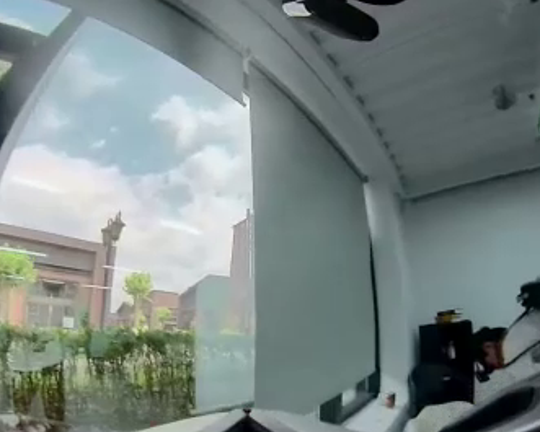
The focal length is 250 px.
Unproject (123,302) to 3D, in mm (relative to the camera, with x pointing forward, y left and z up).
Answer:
(545, 384, -209)

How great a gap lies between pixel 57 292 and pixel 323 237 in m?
1.291

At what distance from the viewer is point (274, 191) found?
1.155 metres

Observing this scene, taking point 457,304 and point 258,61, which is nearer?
point 258,61

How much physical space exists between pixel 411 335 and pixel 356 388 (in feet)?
2.379

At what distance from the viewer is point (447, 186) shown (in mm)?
2833

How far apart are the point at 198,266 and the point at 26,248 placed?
0.484 m

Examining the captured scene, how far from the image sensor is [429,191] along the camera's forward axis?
9.663ft

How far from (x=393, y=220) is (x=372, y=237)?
259 mm

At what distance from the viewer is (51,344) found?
0.380m

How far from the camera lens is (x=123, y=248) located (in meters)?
0.596

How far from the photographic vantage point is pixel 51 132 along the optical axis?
53.8 cm

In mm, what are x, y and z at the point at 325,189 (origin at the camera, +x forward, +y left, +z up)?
(1690, -368, 180)

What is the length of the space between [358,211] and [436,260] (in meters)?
1.351

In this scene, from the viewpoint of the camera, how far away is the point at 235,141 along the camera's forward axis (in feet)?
3.594

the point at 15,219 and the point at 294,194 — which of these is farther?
the point at 294,194

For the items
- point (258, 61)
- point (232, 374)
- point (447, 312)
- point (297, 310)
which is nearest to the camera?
point (232, 374)

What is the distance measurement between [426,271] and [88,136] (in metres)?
3.208

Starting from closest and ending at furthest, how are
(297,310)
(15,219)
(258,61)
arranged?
1. (15,219)
2. (297,310)
3. (258,61)

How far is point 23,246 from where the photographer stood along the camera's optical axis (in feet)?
1.346

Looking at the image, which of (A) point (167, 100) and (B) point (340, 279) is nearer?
(A) point (167, 100)

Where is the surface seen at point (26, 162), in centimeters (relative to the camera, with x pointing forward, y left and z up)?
(47.0, 59.2, 18.1)

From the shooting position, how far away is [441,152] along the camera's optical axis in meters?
2.606
